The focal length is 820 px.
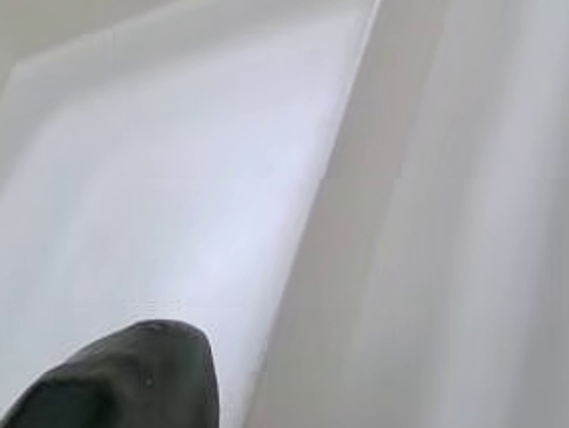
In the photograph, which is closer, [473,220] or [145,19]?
[473,220]

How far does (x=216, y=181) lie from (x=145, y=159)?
2.4cm

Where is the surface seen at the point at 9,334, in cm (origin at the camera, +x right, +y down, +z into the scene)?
(-6.2, 2.8, 19.8)

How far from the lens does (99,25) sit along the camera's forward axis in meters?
0.242

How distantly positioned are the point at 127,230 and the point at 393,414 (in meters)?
0.084

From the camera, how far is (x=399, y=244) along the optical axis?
169 millimetres

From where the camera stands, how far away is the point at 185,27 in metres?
0.233

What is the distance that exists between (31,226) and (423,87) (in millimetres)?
103

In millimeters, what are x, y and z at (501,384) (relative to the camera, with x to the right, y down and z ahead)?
(40, 32, 147)

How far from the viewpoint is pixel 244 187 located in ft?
0.637

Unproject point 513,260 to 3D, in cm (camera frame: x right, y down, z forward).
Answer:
(4.6, 0.9, 16.2)

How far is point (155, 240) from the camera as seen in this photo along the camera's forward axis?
7.74 inches

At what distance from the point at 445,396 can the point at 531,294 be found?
0.027 meters

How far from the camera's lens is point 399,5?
0.176 metres

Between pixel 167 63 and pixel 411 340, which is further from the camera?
pixel 167 63

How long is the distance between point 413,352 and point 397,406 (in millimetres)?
11

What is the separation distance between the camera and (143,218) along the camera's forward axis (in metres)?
0.203

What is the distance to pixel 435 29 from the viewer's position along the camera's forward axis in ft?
0.635

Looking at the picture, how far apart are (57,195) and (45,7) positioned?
0.185 feet

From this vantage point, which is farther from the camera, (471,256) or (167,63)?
(167,63)

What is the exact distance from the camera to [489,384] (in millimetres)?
147
